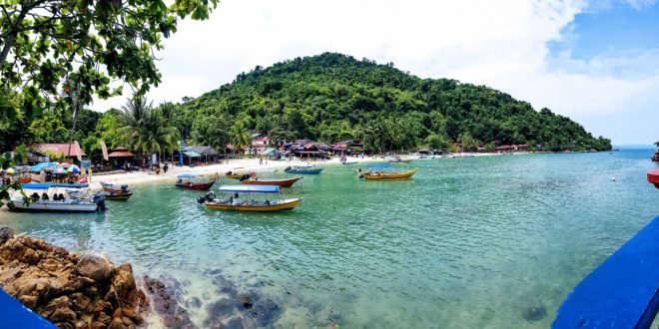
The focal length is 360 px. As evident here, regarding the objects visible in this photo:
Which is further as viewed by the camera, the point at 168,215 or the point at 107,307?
the point at 168,215

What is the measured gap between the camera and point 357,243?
18.2 metres

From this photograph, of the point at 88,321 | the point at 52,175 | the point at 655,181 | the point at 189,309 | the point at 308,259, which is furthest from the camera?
the point at 52,175

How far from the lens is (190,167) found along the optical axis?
58656mm

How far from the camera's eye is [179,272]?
46.6ft

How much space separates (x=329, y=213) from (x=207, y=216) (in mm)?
8473

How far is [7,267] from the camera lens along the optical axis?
1084 centimetres

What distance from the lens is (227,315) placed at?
429 inches

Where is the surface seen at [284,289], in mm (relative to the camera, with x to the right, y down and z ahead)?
(-1614, 4453, 12695)

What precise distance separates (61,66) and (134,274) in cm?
1121

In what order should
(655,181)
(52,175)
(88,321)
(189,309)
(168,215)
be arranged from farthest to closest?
1. (52,175)
2. (168,215)
3. (189,309)
4. (88,321)
5. (655,181)

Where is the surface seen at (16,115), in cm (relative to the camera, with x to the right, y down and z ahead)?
(-312, -49, 356)

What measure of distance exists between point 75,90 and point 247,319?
26.7 ft

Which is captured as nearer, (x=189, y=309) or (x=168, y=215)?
(x=189, y=309)

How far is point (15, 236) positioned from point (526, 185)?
43.5m

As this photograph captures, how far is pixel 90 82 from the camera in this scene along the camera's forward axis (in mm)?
4918

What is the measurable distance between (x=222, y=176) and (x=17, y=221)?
1113 inches

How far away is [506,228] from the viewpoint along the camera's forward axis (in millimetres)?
21031

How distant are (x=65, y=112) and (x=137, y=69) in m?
2.18

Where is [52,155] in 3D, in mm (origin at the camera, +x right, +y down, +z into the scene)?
(-33663, -1152, 43406)

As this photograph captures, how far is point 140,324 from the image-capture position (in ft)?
33.2

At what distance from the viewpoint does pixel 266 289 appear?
1269cm

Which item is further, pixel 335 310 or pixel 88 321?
pixel 335 310
